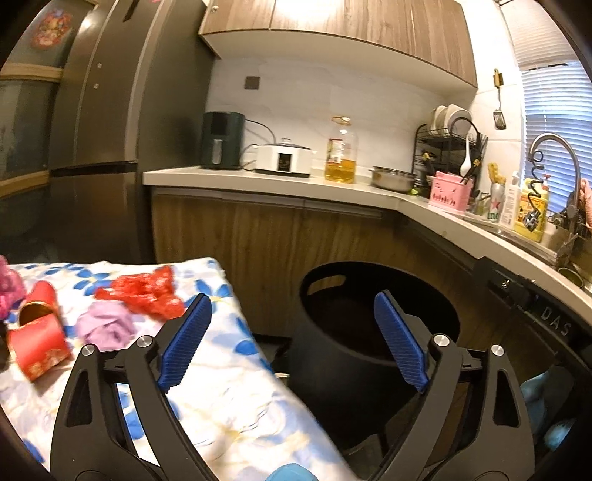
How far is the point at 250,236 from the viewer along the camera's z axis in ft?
2.706

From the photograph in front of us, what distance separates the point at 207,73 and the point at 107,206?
37.51 inches

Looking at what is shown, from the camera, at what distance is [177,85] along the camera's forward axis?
2.573 feet

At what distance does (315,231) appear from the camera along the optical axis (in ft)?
2.675

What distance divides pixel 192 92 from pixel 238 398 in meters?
1.295

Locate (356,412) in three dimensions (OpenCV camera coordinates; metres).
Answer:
(0.073, 0.207, 0.195)

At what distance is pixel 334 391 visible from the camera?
0.197m

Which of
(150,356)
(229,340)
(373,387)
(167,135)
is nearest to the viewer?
(150,356)

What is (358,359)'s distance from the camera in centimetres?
16.9

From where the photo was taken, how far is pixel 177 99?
32.57 inches

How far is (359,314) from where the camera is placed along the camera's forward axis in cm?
38.2

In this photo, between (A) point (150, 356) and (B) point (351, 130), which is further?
(B) point (351, 130)

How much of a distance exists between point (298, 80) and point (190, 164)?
807mm

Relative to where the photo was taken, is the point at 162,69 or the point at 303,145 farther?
the point at 303,145

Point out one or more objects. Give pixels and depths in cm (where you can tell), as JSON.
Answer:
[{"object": "red box", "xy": [37, 333]}, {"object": "red wrapper", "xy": [147, 292], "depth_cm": 26.9}, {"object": "flowered cloth", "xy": [229, 388], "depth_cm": 19.4}, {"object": "lilac crumple", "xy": [107, 327]}]

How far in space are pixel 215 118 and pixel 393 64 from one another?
40.24 inches

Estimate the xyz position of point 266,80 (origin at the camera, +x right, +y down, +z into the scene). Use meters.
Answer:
(-0.160, -0.936, 1.122)

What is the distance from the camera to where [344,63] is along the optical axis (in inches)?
40.63
